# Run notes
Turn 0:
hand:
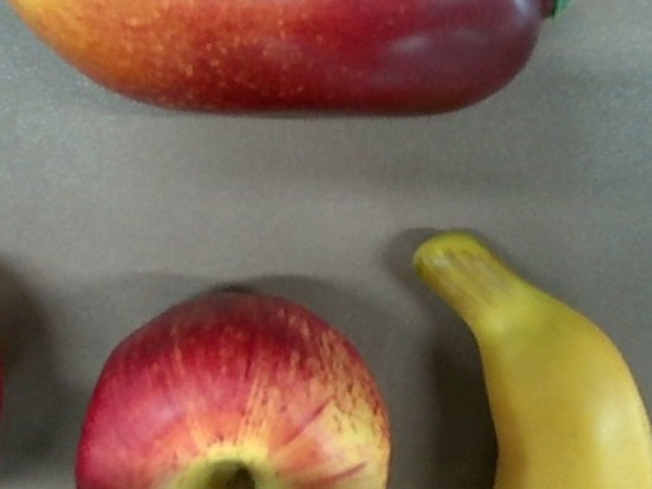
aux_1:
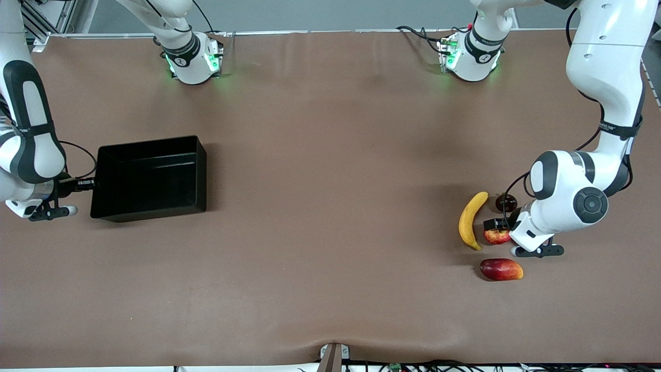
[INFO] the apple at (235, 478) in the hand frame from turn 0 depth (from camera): 16 cm
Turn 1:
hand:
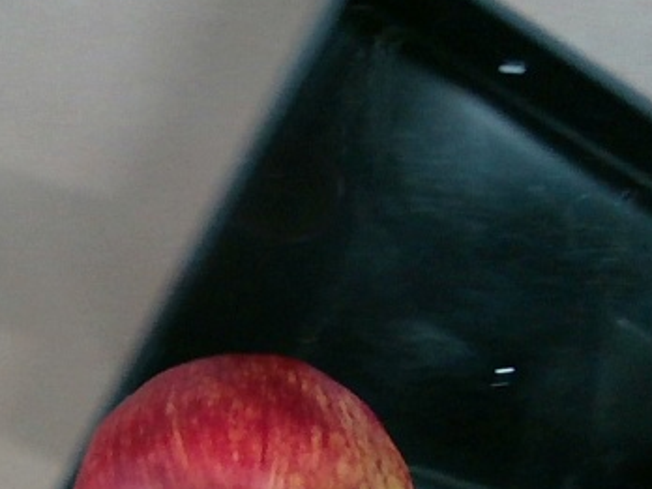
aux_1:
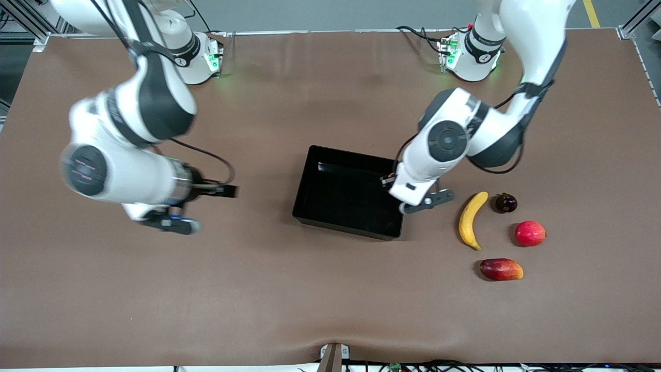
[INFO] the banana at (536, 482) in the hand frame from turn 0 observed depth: 18 cm
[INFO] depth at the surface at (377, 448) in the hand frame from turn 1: 13 cm
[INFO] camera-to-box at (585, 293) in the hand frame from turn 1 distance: 34 cm
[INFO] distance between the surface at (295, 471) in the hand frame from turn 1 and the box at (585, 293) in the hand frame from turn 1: 25 cm
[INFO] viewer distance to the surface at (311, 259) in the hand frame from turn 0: 20 cm
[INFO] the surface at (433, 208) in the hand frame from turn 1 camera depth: 33 cm
